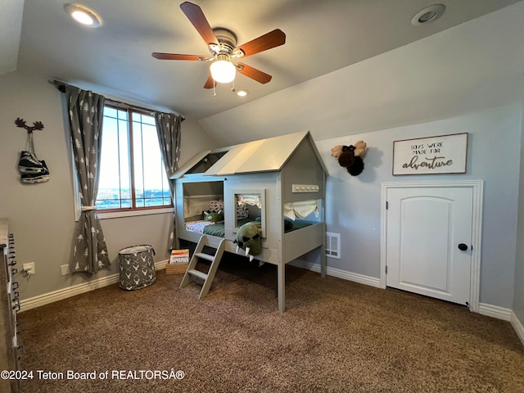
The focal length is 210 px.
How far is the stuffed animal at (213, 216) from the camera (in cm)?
339.2
